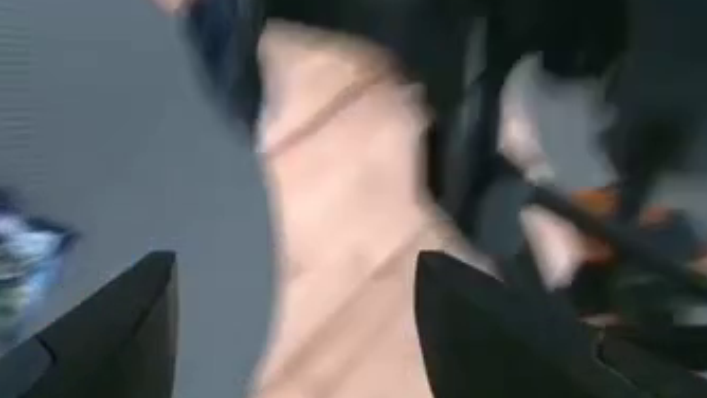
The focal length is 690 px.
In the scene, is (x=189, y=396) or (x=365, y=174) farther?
(x=365, y=174)

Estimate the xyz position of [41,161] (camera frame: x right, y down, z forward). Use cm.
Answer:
(-17.8, -2.1, 36.9)

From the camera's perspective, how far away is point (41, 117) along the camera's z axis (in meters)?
0.373

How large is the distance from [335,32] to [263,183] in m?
0.308

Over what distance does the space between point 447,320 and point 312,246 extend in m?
0.445

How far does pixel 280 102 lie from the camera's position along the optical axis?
536mm

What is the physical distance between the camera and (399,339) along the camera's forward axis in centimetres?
60.5

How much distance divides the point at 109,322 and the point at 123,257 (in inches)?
13.67

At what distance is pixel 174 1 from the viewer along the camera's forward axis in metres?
0.466

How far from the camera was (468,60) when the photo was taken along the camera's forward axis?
206 millimetres

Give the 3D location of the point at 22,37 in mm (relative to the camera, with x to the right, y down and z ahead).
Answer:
(-192, -94, 370)

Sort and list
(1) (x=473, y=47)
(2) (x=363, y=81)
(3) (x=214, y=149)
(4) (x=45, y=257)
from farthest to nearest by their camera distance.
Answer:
(2) (x=363, y=81) > (3) (x=214, y=149) > (4) (x=45, y=257) > (1) (x=473, y=47)

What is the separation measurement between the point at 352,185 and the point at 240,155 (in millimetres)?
127

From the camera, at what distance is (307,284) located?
0.528 metres

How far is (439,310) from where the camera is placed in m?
0.100

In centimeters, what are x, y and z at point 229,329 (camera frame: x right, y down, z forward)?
(-8.5, 8.8, 46.1)

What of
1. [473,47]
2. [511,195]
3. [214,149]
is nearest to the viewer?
[473,47]

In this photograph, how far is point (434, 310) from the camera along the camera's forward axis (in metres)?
0.101

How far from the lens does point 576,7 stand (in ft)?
0.661

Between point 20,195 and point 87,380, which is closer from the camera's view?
point 87,380

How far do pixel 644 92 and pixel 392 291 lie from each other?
430 millimetres

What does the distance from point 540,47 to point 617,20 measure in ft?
0.068
